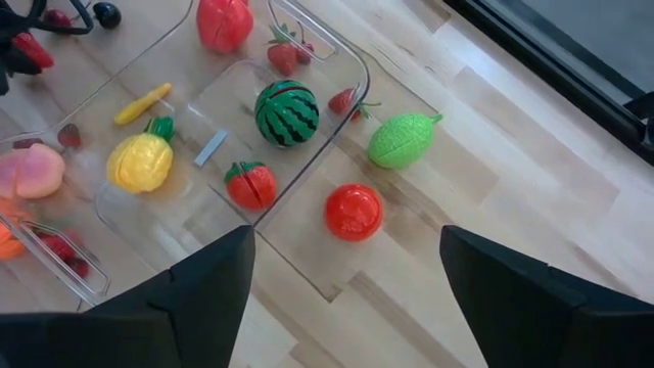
Carrying the striped watermelon to the green fruit located at (x=401, y=142) means a horizontal move to the right in the frame.
Sliding the red ball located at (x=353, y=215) over to the green fruit located at (x=401, y=142) would move it in the image in this vertical direction: up.
The vertical direction in the picture that takes the striped watermelon to the red ball is down.
